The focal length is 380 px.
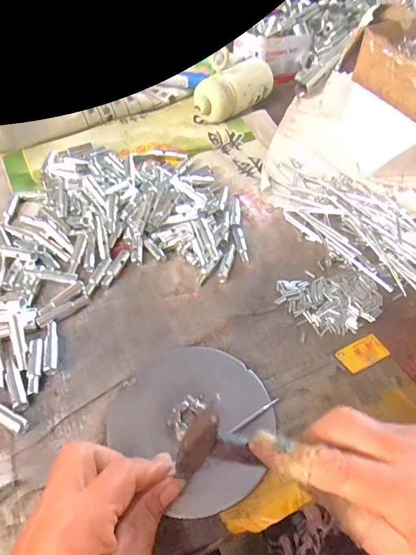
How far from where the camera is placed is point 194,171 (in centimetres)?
53.0

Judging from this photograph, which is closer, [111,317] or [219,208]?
[111,317]

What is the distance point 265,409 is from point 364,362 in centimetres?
10.6

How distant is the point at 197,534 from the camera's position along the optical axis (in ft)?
0.822

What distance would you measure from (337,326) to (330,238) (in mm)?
121

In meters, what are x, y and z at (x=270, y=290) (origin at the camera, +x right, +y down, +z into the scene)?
(0.065, 0.013, 0.392)

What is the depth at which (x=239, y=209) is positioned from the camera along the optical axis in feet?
1.568

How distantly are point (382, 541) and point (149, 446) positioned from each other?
0.158m

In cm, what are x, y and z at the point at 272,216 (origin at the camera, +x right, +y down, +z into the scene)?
(8.1, -7.6, 47.3)

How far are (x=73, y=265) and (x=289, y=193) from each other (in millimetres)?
287

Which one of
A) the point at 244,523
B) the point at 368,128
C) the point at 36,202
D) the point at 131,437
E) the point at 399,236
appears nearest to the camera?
the point at 244,523

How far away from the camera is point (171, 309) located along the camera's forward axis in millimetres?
373

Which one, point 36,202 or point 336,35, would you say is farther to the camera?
point 336,35

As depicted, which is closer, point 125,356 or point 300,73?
point 125,356

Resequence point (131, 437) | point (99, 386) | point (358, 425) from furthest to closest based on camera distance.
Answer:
point (99, 386), point (131, 437), point (358, 425)

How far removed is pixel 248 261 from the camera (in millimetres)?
418

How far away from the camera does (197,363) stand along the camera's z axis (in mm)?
329

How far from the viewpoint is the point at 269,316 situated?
1.208 feet

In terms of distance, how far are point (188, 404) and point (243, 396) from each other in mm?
44

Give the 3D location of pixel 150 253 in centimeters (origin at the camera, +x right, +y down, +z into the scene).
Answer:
(-6.5, -2.7, 42.3)

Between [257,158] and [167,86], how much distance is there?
0.244 meters

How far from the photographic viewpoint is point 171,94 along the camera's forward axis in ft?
2.198

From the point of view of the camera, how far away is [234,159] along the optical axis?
0.563 meters
